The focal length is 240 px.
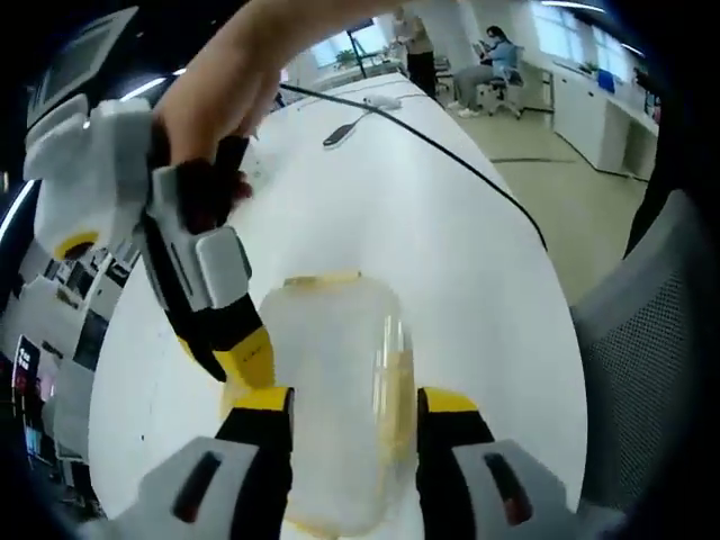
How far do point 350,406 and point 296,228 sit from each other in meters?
0.261

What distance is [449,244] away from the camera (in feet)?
0.796

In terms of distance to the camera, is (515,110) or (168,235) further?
(515,110)

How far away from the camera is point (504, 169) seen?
137.3 centimetres

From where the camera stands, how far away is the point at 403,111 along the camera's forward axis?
20.38 inches

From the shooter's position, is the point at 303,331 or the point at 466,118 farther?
the point at 466,118

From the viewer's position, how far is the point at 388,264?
254 millimetres

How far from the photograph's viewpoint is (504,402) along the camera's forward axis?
14.3 cm

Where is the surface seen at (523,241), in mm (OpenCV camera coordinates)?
(187, -43, 213)

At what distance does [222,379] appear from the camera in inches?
5.87

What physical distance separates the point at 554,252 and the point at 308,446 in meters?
1.369

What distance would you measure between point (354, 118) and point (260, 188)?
0.355 meters

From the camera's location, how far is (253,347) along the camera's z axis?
4.17 inches

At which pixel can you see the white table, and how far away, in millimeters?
(449,225), 257 millimeters

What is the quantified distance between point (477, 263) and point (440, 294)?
53 millimetres

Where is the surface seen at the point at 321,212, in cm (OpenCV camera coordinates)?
(-5.1, -10.3, 34.8)

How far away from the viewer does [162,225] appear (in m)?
0.074

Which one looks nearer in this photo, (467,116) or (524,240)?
(524,240)

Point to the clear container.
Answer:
[338, 381]
